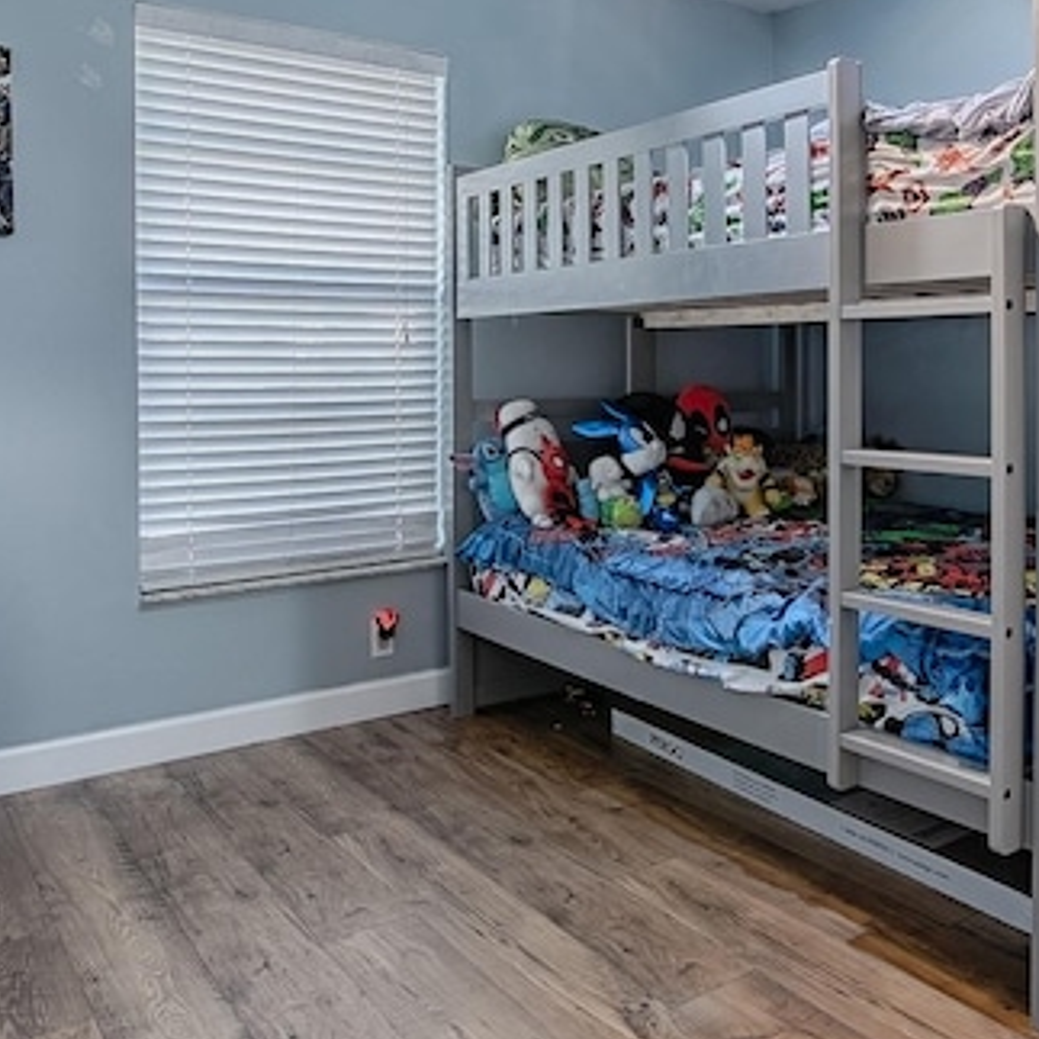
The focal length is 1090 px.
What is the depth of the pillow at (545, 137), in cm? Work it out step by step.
Edge pixels: (502, 158), (597, 131)
Physical span ≈ 31.1 cm
Apparent span = √((597 - 502)² + (158 - 131)²) = 99 px
Depth = focal length · physical span / apparent span = 1090 · 31.1 / 99 = 342.4 cm
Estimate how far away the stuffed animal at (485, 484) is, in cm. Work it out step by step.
Edge pixels: (476, 440), (513, 517)
Physical span ≈ 26.8 cm
Apparent span = √((513 - 476)² + (517 - 440)²) = 85 px
Depth = focal length · physical span / apparent span = 1090 · 26.8 / 85 = 343.7 cm
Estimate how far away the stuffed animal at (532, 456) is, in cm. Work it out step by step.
Edge pixels: (521, 398), (552, 528)
Physical span ≈ 40.3 cm
Apparent span = √((552 - 521)² + (528 - 398)²) = 134 px
Depth = focal length · physical span / apparent span = 1090 · 40.3 / 134 = 327.8 cm
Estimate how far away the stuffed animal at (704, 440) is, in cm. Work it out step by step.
Edge pixels: (699, 383), (694, 485)
Physical span ≈ 33.4 cm
Apparent span = √((699 - 694)² + (485 - 383)²) = 102 px
Depth = focal length · physical span / apparent span = 1090 · 33.4 / 102 = 356.9 cm
